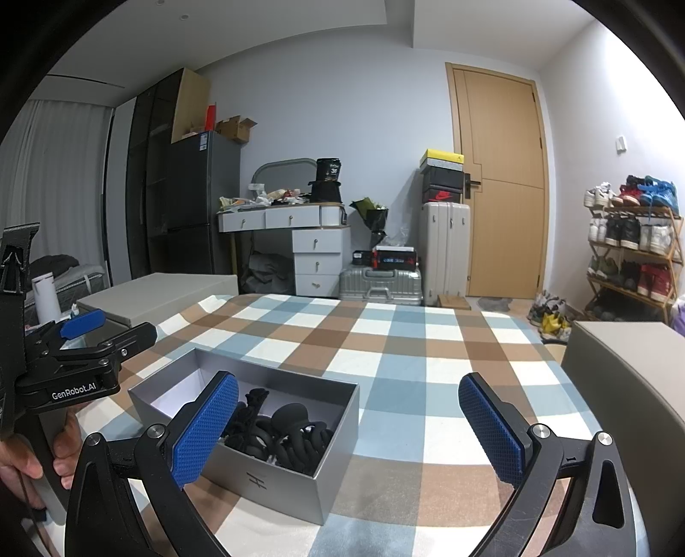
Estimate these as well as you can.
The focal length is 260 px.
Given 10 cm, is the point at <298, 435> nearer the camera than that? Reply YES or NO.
NO.
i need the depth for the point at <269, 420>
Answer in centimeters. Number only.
20
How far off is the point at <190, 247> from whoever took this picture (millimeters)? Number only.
1841
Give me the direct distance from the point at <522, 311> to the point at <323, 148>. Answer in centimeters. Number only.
205
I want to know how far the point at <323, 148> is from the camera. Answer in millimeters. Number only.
1924
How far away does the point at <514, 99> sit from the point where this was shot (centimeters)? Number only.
149
